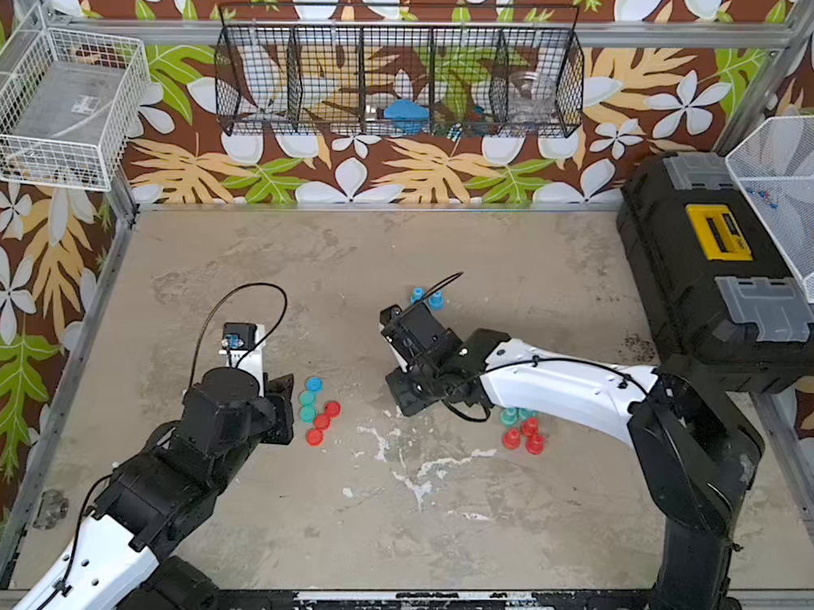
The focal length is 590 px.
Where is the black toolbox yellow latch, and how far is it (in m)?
(712, 294), 0.882 m
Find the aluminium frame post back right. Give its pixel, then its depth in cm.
(752, 88), 104.3 cm
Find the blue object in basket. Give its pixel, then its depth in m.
(407, 116), 0.959 m
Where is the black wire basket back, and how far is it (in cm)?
(364, 70), 98.6 cm
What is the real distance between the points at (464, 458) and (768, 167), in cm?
73.9
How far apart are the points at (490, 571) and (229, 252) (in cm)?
71.9
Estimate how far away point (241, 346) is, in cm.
65.6
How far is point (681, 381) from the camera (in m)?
0.508
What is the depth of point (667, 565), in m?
0.613
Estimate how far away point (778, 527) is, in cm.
84.2
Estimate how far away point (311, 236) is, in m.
1.192
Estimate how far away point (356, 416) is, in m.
0.947
